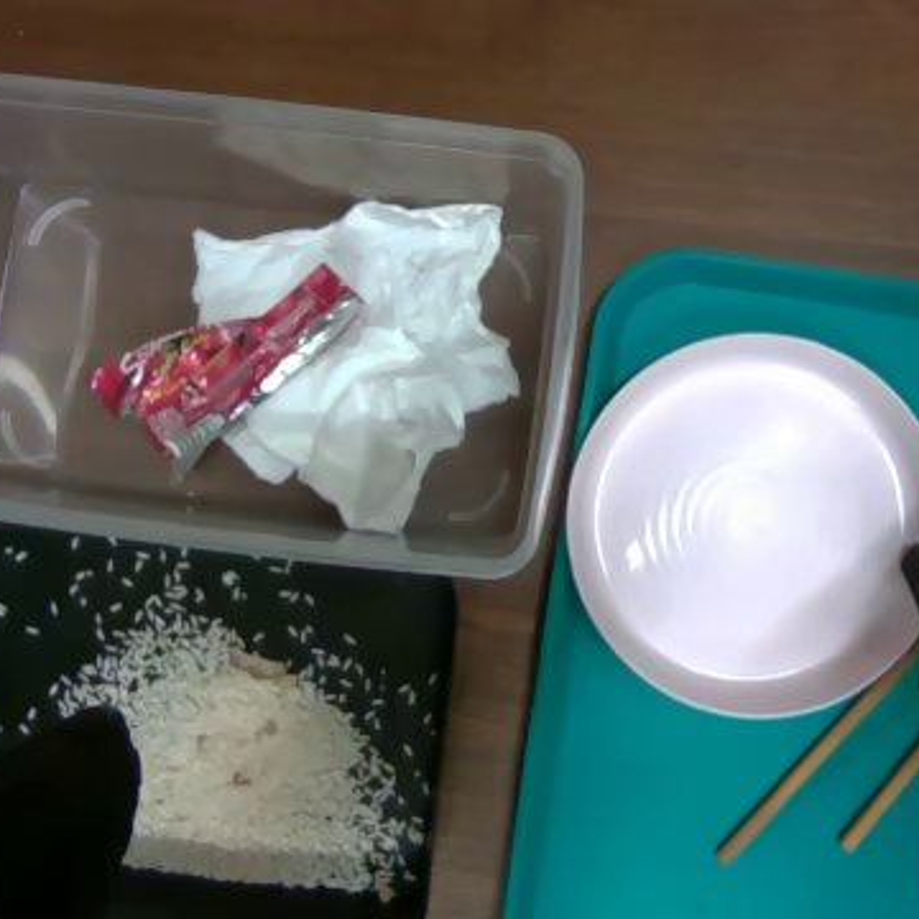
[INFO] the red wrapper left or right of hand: Left.
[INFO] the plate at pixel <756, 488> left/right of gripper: Right.
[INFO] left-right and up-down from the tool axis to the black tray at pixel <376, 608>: 8.2cm to the left / 18.2cm down.
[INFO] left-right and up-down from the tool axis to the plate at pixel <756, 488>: 11.2cm to the right / 12.6cm down.
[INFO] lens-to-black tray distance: 42.6cm.
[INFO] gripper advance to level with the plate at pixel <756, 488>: 30.4cm.
